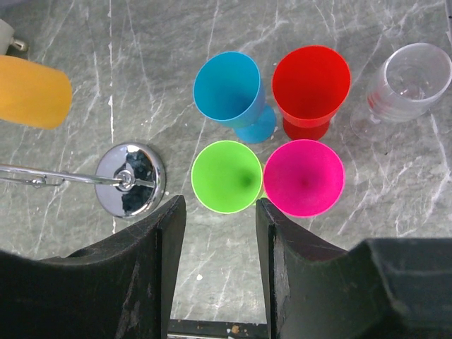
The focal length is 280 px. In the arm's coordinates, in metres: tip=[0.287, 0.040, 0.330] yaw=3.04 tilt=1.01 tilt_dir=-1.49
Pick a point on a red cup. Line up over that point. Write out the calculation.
Red cup: pixel (311, 81)
Going straight down, the gripper lands at: (283, 197)
Gap right in the picture ≈ 0.049 m
Gap up in the picture ≈ 0.147 m
Picture right, in the arm's axes = (cos(yaw), sin(yaw)) = (cos(3.04), sin(3.04)) = (-0.995, 0.101)
Picture up, in the arm's axes = (-sin(yaw), cos(yaw)) = (-0.101, -0.995)
Move = gap right * picture right + gap up * picture up = 0.049 * (-0.995, 0.101) + 0.147 * (-0.101, -0.995) = (-0.064, -0.141) m
New position = tip + move = (0.287, 0.040) + (-0.064, -0.141) = (0.223, -0.101) m
Length of the move = sqrt((-0.064)^2 + (-0.141)^2) = 0.155 m
Lined up already (within 0.02 m)? 0.155 >= 0.02, so no
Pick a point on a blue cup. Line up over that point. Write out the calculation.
Blue cup: pixel (228, 87)
Going straight down, the gripper lands at: (283, 197)
Gap right in the picture ≈ -0.063 m
Gap up in the picture ≈ 0.151 m
Picture right, in the arm's axes = (cos(yaw), sin(yaw)) = (cos(3.04), sin(3.04)) = (-0.995, 0.101)
Picture up, in the arm's axes = (-sin(yaw), cos(yaw)) = (-0.101, -0.995)
Move = gap right * picture right + gap up * picture up = -0.063 * (-0.995, 0.101) + 0.151 * (-0.101, -0.995) = (0.047, -0.157) m
New position = tip + move = (0.287, 0.040) + (0.047, -0.157) = (0.334, -0.117) m
Length of the move = sqrt(0.047^2 + (-0.157)^2) = 0.164 m
Lined up already (within 0.02 m)? 0.164 >= 0.02, so no
